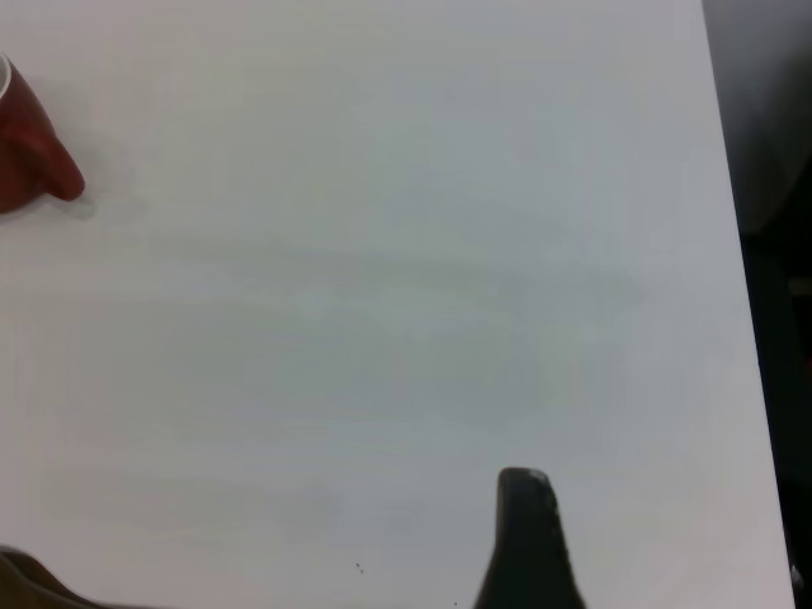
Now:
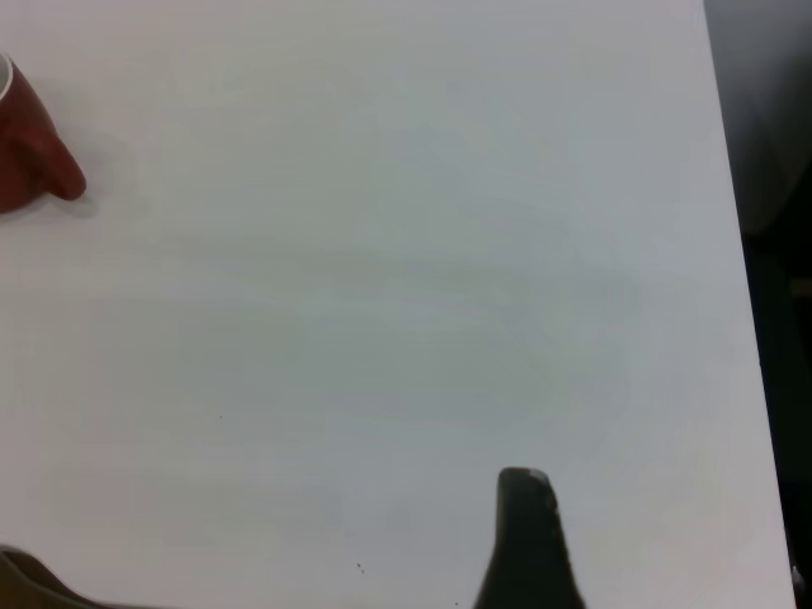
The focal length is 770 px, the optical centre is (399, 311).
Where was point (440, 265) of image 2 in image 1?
[439, 266]
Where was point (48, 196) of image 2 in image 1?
[47, 196]
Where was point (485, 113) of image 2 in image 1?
[483, 113]
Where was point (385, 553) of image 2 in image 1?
[383, 553]
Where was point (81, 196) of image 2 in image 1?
[80, 196]
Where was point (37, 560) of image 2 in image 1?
[36, 560]
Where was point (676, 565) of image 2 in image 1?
[674, 565]
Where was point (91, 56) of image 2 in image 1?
[90, 56]
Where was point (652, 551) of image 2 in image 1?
[650, 551]
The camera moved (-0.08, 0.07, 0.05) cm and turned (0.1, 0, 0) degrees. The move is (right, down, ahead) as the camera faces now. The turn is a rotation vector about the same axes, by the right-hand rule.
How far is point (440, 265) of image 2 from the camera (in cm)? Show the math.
Match in image 1: (439, 266)
Lens distortion: small
Corrected for the turn = (439, 266) rotated by (-0.1, 0, 0) degrees = (439, 267)
Shift in y = 267 - 265 = 2 px, too small to triangulate
Depth by eye ≈ 54.6 cm
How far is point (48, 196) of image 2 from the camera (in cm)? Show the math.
Match in image 1: (47, 196)
Lens distortion: small
Corrected for the turn = (47, 196) rotated by (-0.1, 0, 0) degrees = (47, 197)
Shift in x = 47 - 48 = -1 px, too small to triangulate
Depth by eye ≈ 55.5 cm
